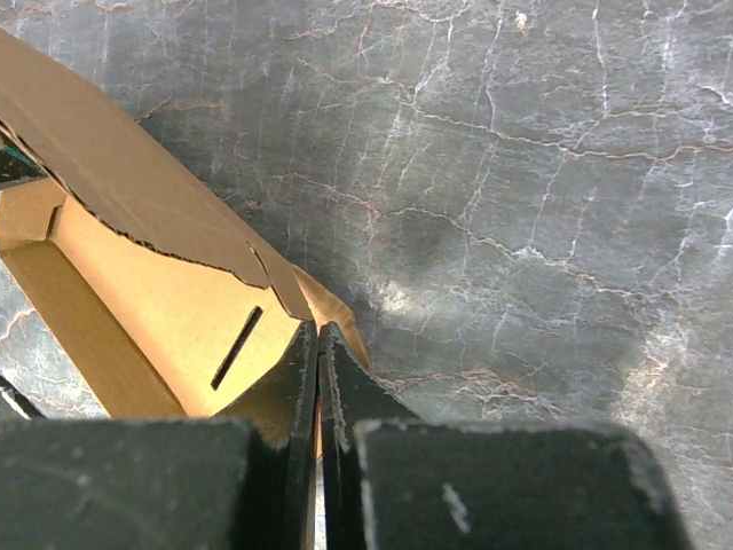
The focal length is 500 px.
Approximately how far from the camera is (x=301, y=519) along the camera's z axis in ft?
0.195

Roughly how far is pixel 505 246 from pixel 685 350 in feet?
0.171

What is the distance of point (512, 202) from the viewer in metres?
0.151

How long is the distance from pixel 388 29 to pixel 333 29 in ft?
0.070

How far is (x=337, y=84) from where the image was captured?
17.5cm

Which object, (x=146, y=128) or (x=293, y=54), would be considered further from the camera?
(x=146, y=128)

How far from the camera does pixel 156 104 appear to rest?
0.210 m

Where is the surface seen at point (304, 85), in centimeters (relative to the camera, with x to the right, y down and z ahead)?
(-2.3, -6.9, 18.0)

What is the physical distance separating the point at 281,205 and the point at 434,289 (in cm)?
6.6

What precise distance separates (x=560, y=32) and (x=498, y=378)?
10.2cm

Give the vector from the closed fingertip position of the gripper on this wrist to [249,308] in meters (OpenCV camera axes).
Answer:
(-0.028, -0.005, 0.028)

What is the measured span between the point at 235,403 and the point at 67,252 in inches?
6.94

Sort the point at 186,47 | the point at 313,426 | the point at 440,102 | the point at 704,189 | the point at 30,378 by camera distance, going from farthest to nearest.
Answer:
the point at 30,378 → the point at 186,47 → the point at 440,102 → the point at 704,189 → the point at 313,426

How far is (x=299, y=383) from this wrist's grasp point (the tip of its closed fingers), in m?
0.054

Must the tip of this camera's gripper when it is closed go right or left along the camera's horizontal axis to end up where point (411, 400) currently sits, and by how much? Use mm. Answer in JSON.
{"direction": "right", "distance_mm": 29}

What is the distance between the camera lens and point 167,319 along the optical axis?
19.5 cm

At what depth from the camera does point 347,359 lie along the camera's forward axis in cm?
11.0

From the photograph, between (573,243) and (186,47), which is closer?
(573,243)

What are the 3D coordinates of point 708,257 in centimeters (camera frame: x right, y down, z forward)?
(8.6, -0.4, 13.2)

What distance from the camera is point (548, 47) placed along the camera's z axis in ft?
0.485

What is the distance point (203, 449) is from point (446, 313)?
13.1 centimetres

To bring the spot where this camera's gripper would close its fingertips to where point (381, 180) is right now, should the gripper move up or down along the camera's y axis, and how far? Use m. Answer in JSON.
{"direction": "up", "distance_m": 0.049}

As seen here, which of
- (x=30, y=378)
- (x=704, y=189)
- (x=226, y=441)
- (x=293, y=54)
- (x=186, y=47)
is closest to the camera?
(x=226, y=441)

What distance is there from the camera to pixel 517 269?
0.491 feet

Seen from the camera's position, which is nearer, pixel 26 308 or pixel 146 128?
pixel 146 128

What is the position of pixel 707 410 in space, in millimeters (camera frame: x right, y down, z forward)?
(85, 34, 131)

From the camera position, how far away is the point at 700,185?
133mm
